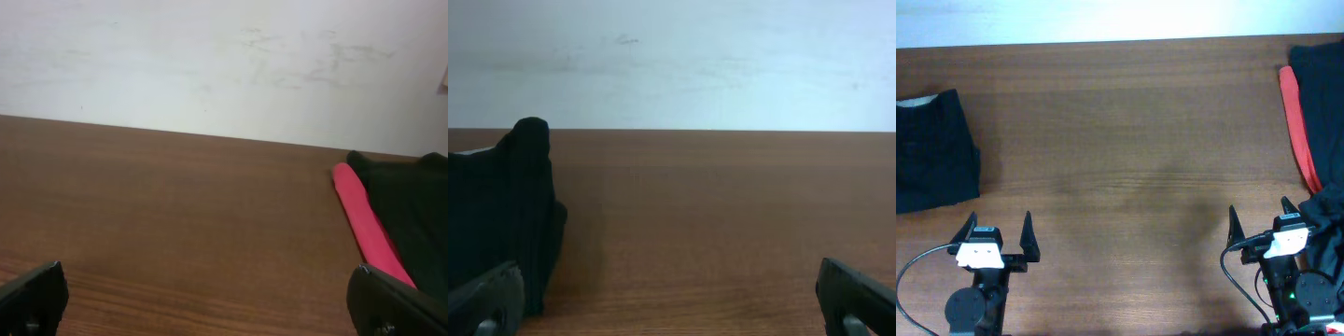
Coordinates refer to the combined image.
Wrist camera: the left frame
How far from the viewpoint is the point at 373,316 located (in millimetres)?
84

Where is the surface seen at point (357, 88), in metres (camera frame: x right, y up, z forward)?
(0.249, 0.147, 0.576)

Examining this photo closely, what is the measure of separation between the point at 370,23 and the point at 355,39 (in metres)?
0.033

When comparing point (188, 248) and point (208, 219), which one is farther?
point (208, 219)

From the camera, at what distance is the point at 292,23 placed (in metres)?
0.531

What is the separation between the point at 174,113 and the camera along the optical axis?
24.28 inches

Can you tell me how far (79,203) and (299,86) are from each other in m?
0.433

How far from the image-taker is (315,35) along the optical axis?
53.7cm

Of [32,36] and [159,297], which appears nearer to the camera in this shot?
[159,297]

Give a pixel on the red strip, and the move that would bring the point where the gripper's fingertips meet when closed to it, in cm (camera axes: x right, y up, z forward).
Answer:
(370,224), offset (19.7, -4.0, 31.4)

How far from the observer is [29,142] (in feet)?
1.784

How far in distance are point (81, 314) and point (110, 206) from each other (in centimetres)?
16.2

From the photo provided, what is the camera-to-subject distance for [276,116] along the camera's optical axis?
0.610 m

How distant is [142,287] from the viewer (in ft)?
0.963

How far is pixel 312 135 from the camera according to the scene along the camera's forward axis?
24.54 inches

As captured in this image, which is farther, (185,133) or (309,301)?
(185,133)

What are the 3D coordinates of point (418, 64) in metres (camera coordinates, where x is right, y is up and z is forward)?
(0.343, 0.182, 0.550)

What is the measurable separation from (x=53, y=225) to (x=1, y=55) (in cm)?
43.9

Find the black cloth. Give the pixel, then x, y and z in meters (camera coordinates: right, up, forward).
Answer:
(443,215), at (0.290, -0.062, 0.414)
